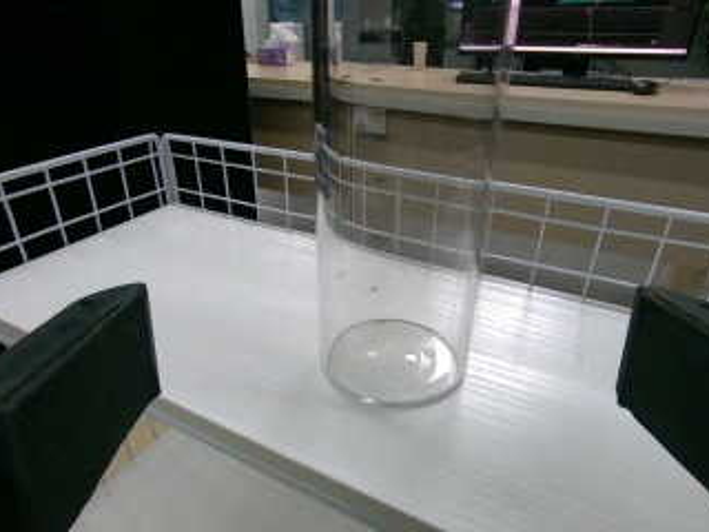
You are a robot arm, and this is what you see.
**Question:** How far is the point at 674,346 from the point at 311,484 in centimetres?
**Answer:** About 11.3 cm.

**Question:** Where along the depth axis is the point at 311,484, counting from the camera in centimetres?
**Answer:** About 15.3 cm.

**Question:** the point at 7,466 or the point at 674,346 nearer to camera
**Answer:** The point at 7,466.

**Question:** If you stretched a string from the point at 583,495 straight to the point at 406,182, how long would it be in centimetres?
**Answer:** About 10.7 cm.

**Question:** How far from the camera would you say the point at 583,495 is in centimetres?
**Answer:** About 14.4 cm.

**Question:** How much more remote from the camera is the point at 665,136 than the point at 213,280 in centimetres?
**Answer:** About 100.8 cm.

**Question:** Please report the distance between the lens and the point at 406,182. (in centimetres)
**Answer:** About 14.5 cm.

**Question:** What distance separates the point at 665,136 from the point at 213,280 in centimetres?
**Answer:** About 138.2 cm.

